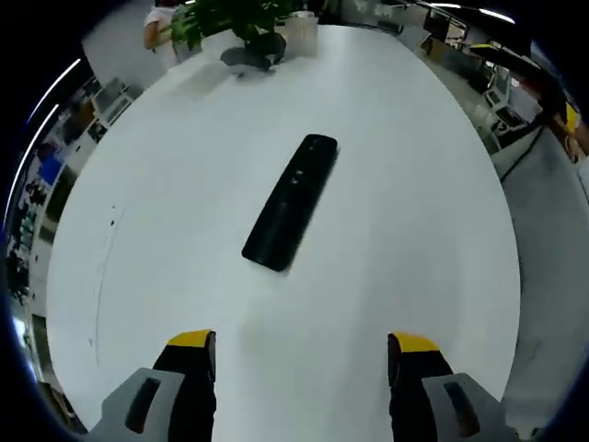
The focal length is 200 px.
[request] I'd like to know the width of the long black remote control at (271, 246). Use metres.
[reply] Approximately 0.041 m.
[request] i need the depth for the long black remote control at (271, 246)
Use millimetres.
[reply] The camera is 157 mm from the long black remote control at (271, 246).
